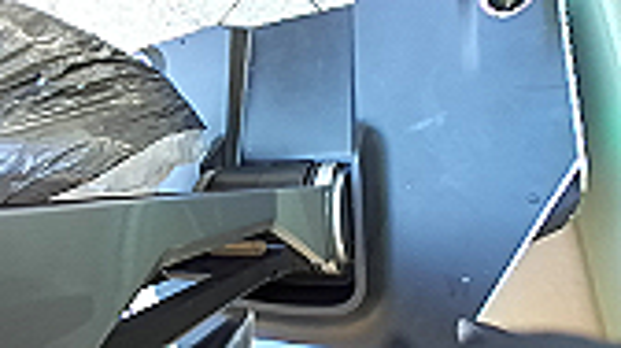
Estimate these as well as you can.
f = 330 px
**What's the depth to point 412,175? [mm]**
391 mm

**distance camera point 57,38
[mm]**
247 mm

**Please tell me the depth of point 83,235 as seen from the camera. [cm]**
12.9 cm

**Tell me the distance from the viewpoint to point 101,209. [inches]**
5.3 in

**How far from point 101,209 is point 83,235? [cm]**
1.2 cm

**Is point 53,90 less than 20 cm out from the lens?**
No

